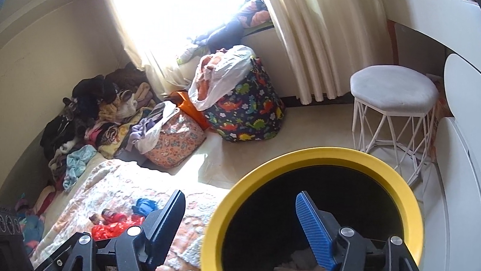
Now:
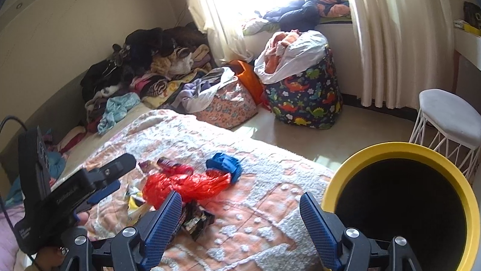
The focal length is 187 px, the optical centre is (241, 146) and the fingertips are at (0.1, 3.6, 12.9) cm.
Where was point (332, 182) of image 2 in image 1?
[217, 210]
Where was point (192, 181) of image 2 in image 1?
[119, 228]
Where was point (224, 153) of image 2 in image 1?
[145, 198]
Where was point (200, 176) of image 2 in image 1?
[125, 222]
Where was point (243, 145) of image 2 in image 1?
[160, 186]
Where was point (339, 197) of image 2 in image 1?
[228, 223]
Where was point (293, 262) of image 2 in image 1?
out of view
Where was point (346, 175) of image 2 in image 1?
[236, 199]
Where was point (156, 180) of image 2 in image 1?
[95, 231]
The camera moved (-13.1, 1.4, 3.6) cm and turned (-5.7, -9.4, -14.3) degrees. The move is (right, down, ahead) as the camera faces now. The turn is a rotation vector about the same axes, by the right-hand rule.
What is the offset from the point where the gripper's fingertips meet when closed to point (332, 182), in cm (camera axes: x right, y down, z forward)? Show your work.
In image 1: (217, 210)
Lens distortion: too large to triangulate
Estimated depth: about 22.0 cm
Right of the camera: about 11.9 cm
Down from the camera: about 4.7 cm
From the fingertips = (right, down, depth) - fingertips = (11.9, 4.7, 22.0) - (0.1, 3.6, 12.9) = (11.8, 1.1, 9.1) cm
Between the fingers? no
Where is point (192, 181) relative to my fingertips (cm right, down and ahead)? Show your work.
In image 1: (119, 228)
Lens distortion: too large to triangulate
Estimated depth: about 27.7 cm
Right of the camera: about -7.4 cm
Down from the camera: about 5.4 cm
From the fingertips = (right, down, depth) - fingertips = (-7.4, 5.4, 27.7) - (0.1, 3.6, 12.9) = (-7.5, 1.8, 14.8) cm
Between the fingers? no
